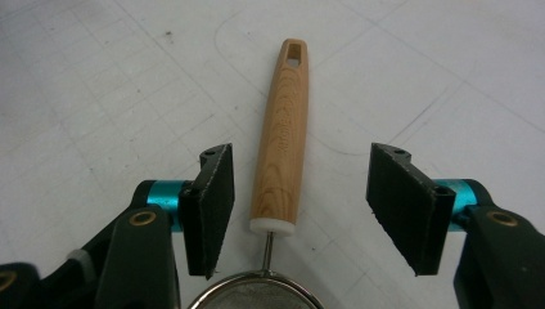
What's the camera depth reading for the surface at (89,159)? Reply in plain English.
It's about 15.5 centimeters away.
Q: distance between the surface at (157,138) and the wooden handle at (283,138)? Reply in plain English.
Estimated: 7.5 centimeters.
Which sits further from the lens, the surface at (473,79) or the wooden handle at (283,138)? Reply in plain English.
The surface at (473,79) is more distant.
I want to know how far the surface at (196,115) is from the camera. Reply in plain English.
The depth is 16.6 centimeters.
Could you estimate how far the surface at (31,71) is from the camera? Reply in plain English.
18.7 centimeters, roughly.
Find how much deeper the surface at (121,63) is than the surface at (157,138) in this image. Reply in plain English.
About 2.7 centimeters further away.
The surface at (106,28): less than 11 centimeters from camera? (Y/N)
N.
